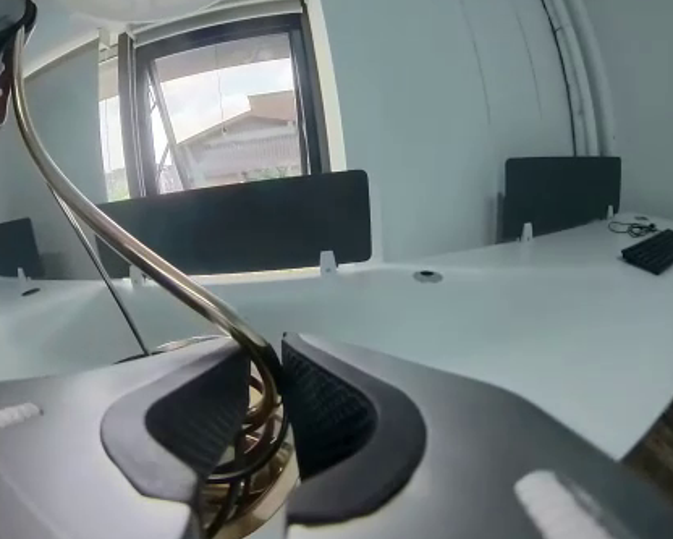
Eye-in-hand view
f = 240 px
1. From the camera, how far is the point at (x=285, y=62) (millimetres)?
The point at (x=285, y=62) sits about 705 millimetres away.
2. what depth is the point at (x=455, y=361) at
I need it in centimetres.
Roughly 31.3 centimetres.
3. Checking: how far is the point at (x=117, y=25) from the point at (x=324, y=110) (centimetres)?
Around 94.3 centimetres, point to point.
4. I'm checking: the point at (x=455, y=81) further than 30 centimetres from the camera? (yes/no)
yes
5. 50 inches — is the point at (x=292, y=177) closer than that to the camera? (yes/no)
yes
